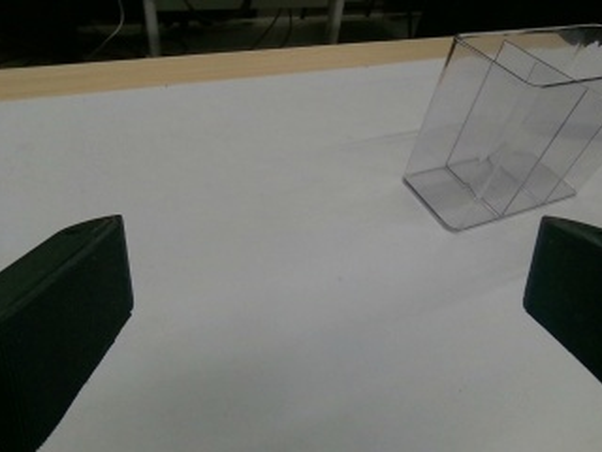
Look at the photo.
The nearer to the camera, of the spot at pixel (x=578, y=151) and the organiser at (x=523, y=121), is the organiser at (x=523, y=121).
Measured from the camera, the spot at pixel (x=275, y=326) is 204 millimetres away.
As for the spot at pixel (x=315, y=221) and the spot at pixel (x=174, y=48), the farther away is the spot at pixel (x=174, y=48).
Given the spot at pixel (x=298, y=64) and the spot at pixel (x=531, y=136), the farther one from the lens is the spot at pixel (x=298, y=64).
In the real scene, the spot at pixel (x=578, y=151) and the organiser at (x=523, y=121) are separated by 75 millimetres, point to point.
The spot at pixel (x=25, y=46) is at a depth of 1449 millimetres.
